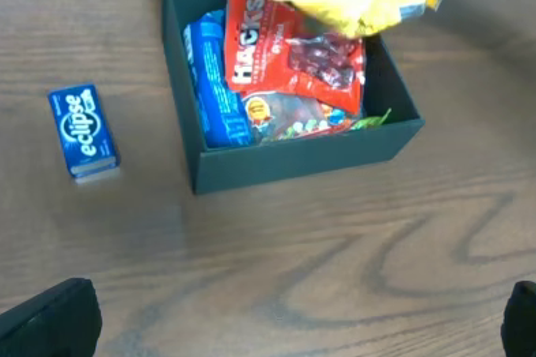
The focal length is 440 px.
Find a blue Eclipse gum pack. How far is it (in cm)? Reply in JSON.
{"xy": [74, 101], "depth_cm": 38.2}
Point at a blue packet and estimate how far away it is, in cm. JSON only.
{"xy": [227, 128], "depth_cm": 38.0}
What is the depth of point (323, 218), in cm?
41.3
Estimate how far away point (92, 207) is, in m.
0.37
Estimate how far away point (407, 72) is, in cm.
53.4
